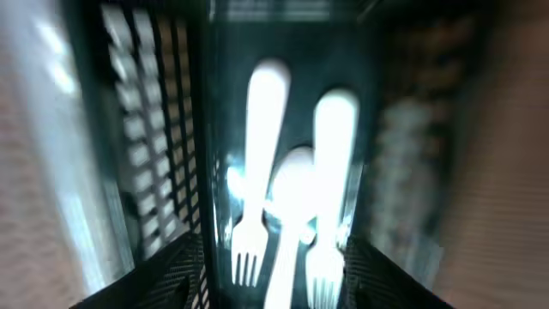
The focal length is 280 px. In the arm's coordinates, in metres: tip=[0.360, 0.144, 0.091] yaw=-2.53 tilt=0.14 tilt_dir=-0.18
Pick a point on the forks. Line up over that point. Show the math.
Forks: at (249, 172)
Going straight down, the gripper lands at: (286, 159)
Offset right in the picture ~ -0.025 m
Offset up in the picture ~ -0.009 m
Picture right, in the arm's axes = (cos(yaw), sin(yaw)) = (cos(-2.53), sin(-2.53)) = (-0.819, -0.574)
Picture up, in the arm's axes = (-sin(yaw), cos(yaw)) = (0.574, -0.819)
Move = offset right * picture right + offset up * picture up = -0.025 * (-0.819, -0.574) + (-0.009) * (0.574, -0.819) = (0.015, 0.022) m
New position = tip + move = (0.360, 0.144) + (0.015, 0.022) = (0.375, 0.166) m
Distance to move = sqrt(0.015**2 + 0.022**2) = 0.027 m
Lined up before moving (within 0.02 m)? 0.027 >= 0.02, so no
